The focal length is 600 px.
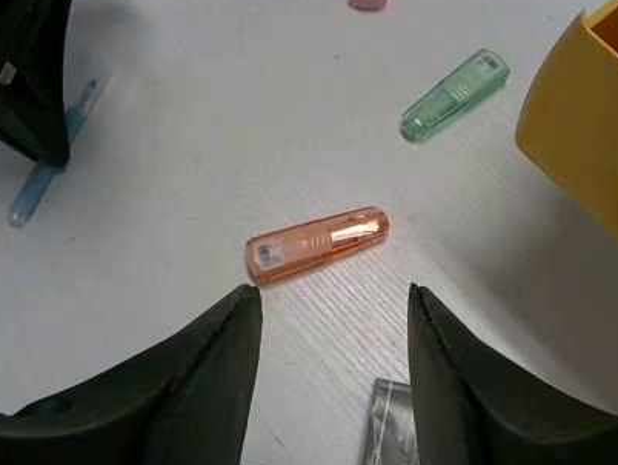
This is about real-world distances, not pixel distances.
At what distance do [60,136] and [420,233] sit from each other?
22.4 cm

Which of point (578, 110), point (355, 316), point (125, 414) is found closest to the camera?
point (125, 414)

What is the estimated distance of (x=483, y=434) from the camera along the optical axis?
0.06 meters

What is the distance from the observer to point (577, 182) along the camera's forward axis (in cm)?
24.8

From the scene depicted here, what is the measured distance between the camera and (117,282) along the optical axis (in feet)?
1.17

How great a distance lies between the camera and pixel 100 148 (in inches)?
15.45

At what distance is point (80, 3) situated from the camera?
0.44 m

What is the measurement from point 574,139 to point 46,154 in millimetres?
292

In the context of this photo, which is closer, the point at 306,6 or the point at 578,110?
the point at 578,110

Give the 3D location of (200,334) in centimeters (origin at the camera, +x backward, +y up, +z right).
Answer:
(-11.1, -1.8, -1.9)

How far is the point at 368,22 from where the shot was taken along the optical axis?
424mm

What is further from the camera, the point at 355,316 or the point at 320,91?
the point at 320,91

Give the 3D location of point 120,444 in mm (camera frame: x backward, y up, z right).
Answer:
(-64, -22, -19)

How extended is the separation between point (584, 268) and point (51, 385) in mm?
310

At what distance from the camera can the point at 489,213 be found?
0.36 meters

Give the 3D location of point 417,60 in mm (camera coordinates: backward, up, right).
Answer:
(-410, 118, 75)

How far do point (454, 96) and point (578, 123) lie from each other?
16.5cm

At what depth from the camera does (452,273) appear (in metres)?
0.35

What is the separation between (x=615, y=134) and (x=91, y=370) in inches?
11.26

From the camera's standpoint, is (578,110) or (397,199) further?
(397,199)

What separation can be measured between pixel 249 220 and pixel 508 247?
157 millimetres

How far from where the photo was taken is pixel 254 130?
394mm

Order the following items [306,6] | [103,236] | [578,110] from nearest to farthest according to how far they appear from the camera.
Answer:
1. [578,110]
2. [103,236]
3. [306,6]
